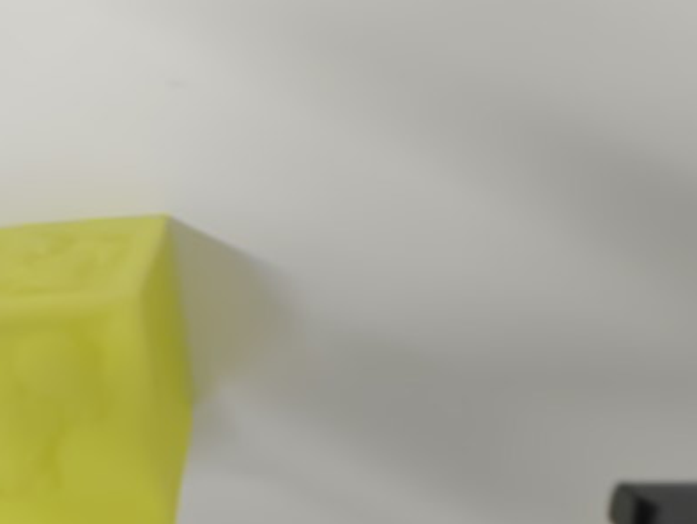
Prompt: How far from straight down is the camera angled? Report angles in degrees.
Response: 18 degrees

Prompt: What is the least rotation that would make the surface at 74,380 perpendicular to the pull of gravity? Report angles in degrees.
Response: 3 degrees

